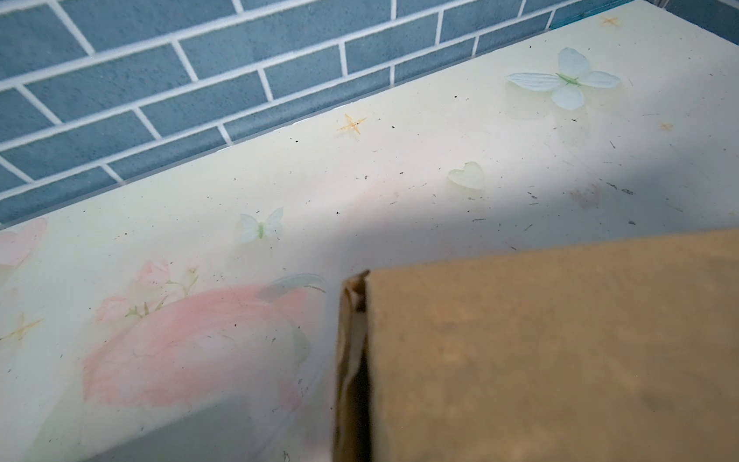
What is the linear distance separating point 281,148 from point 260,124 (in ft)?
0.233

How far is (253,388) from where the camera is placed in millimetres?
195

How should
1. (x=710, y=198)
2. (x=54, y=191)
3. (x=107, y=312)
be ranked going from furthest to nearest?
(x=54, y=191), (x=710, y=198), (x=107, y=312)

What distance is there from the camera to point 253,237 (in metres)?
0.261

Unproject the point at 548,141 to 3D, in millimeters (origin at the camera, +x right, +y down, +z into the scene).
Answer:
(179, -83, 300)

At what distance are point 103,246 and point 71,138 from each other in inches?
4.34

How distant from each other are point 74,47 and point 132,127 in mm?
71

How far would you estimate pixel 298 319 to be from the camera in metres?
0.219

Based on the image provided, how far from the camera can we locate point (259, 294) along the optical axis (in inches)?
9.12

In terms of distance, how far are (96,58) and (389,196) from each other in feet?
0.891

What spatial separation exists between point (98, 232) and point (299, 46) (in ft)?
0.847

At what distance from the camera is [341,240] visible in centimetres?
25.3

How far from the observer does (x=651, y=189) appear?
26.1 cm

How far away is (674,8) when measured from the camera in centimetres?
46.6

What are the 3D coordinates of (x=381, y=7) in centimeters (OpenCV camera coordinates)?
(1.2, -22.1, 32.9)

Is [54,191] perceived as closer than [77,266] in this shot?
No

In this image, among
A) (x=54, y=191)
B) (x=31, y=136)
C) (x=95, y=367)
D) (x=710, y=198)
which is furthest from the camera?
(x=54, y=191)

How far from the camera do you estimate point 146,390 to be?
19.9 centimetres

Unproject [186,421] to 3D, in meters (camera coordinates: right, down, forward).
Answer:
(-0.121, 0.117, 0.187)

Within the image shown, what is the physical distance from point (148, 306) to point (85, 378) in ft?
0.188

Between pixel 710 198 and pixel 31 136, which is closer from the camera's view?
pixel 710 198

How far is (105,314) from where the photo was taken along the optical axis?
0.231 m

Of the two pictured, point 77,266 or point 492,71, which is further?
point 492,71
